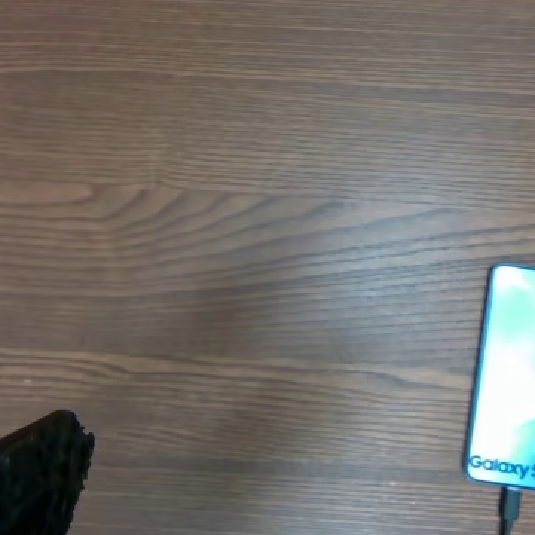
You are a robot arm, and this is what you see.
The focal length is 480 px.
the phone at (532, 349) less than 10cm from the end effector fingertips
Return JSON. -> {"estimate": false}
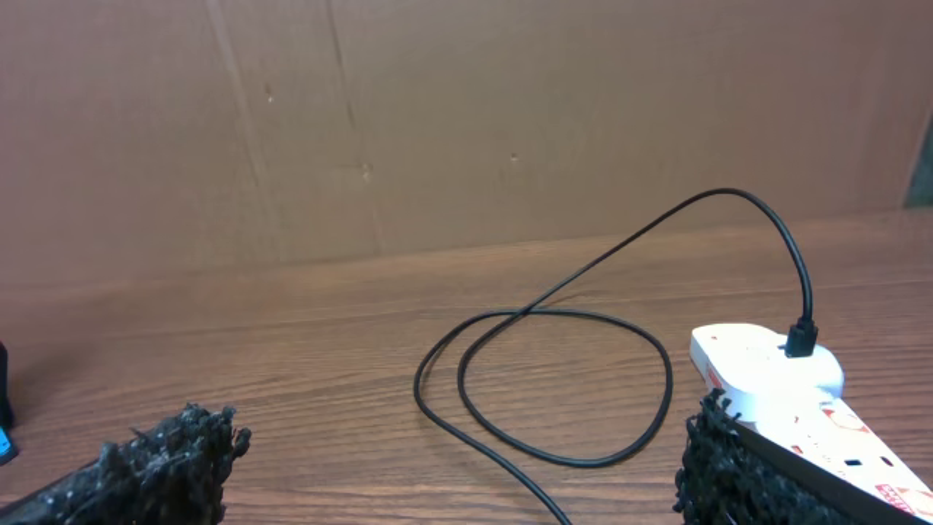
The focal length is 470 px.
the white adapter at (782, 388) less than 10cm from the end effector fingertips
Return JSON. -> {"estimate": false}
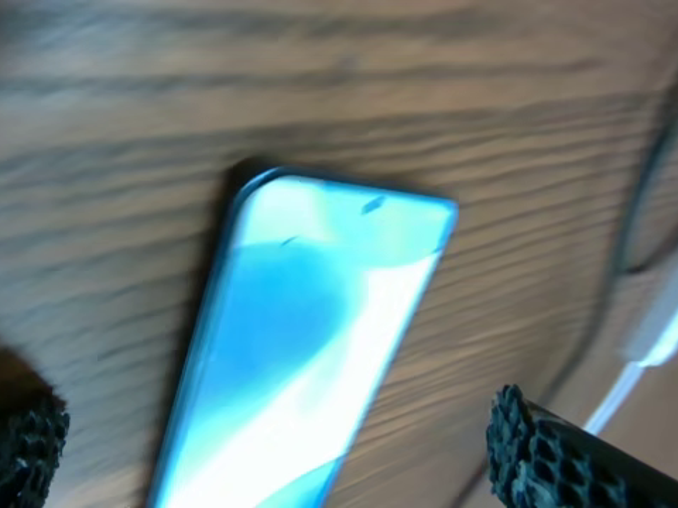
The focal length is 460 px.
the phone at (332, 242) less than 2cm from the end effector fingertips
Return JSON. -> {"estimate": false}
